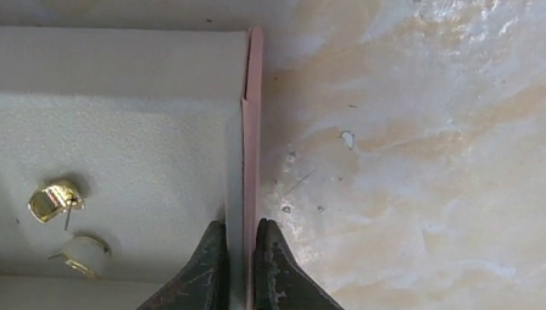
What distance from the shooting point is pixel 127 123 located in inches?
5.13

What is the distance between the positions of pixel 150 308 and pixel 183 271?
0.02 m

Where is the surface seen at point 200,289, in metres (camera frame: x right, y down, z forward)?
(-0.013, 0.024, 0.093)

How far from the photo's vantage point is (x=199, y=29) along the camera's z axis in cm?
12.0

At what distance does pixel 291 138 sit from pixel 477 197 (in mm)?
58

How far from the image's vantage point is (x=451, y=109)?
133 mm

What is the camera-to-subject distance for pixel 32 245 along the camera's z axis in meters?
0.16

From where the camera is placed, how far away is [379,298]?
7.41 inches

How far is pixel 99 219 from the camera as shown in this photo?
0.15 m

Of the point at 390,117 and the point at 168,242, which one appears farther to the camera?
the point at 168,242

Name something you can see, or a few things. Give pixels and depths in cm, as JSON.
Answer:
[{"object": "wall", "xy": [246, 106], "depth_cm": 9.9}]

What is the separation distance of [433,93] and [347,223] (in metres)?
0.05

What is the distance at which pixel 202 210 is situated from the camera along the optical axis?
14.8 centimetres

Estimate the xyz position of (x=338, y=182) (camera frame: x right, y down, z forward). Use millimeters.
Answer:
(18, 8, 151)

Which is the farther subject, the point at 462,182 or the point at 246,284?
the point at 462,182

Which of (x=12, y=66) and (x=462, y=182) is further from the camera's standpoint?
(x=462, y=182)

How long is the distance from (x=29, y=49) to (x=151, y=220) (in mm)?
62

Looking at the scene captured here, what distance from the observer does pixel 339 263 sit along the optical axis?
17.5 centimetres
